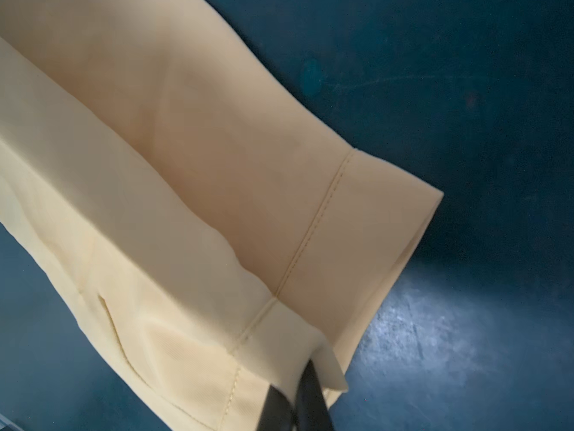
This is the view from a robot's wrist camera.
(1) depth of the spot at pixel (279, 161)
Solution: 14 centimeters
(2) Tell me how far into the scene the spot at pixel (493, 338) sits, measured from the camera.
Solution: 11 centimeters
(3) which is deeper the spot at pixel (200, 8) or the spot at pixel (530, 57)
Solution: the spot at pixel (200, 8)
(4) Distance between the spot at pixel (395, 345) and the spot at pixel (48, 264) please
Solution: 29 centimeters
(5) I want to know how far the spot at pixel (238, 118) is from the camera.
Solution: 15 centimeters
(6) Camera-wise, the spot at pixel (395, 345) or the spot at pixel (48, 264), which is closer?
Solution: the spot at pixel (395, 345)
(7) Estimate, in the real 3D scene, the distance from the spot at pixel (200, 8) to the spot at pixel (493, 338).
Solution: 20 centimeters
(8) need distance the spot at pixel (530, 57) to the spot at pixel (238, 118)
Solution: 12 centimeters
